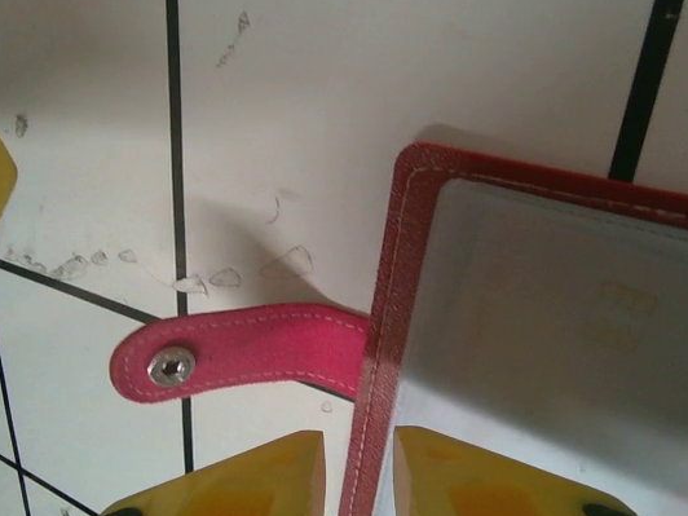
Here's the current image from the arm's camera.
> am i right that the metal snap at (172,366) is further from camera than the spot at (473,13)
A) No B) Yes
B) Yes
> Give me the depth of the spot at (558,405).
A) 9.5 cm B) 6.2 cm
A) 9.5 cm
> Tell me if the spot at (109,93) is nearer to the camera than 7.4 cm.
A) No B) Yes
A) No
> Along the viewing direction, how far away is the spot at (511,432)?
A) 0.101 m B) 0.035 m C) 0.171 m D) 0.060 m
A) 0.101 m
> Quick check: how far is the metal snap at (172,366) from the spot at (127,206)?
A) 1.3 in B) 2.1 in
B) 2.1 in
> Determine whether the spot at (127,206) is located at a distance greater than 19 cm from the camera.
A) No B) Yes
A) No
